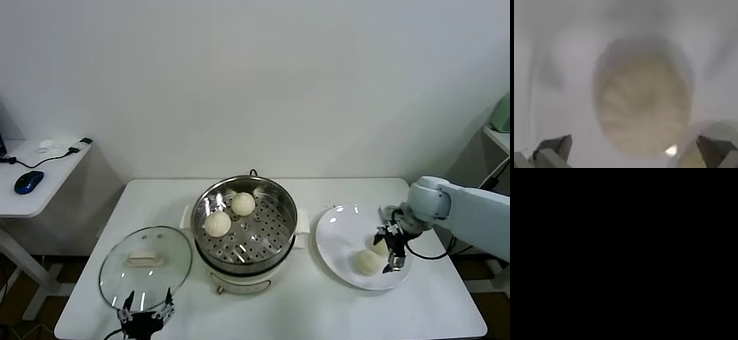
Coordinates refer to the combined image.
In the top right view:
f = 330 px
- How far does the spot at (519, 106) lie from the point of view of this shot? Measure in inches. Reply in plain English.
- The spot at (519, 106) sits 11.0 inches from the camera.
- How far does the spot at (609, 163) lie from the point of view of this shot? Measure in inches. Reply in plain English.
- The spot at (609, 163) sits 11.2 inches from the camera.
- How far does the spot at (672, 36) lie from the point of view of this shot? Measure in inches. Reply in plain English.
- The spot at (672, 36) sits 11.0 inches from the camera.
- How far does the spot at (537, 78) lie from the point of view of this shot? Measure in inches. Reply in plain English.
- The spot at (537, 78) sits 10.8 inches from the camera.
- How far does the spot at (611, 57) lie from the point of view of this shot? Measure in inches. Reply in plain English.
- The spot at (611, 57) sits 11.0 inches from the camera.
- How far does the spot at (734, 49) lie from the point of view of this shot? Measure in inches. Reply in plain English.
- The spot at (734, 49) sits 11.2 inches from the camera.
